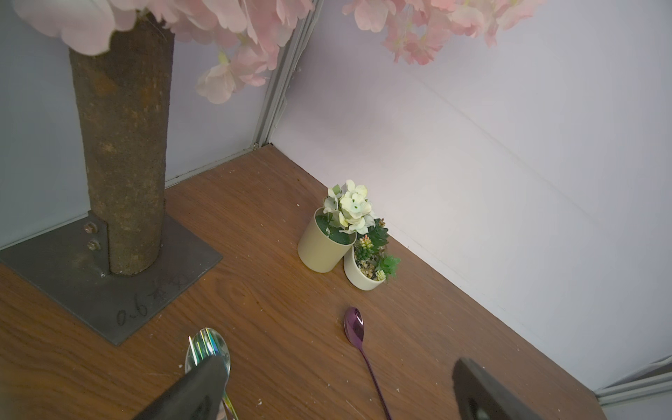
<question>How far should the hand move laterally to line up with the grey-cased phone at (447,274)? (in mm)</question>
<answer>not in view</answer>
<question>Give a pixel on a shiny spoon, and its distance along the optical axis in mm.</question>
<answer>(208,345), 252 millimeters</answer>
